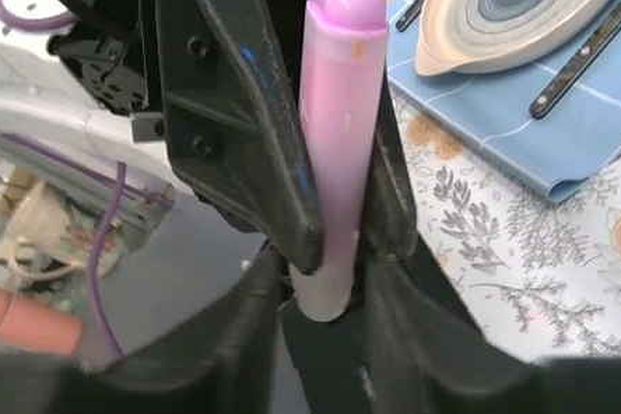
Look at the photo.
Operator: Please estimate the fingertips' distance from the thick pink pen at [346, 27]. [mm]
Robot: Something like 69 millimetres.
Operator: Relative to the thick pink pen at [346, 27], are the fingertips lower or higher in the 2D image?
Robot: The fingertips are lower in the 2D image.
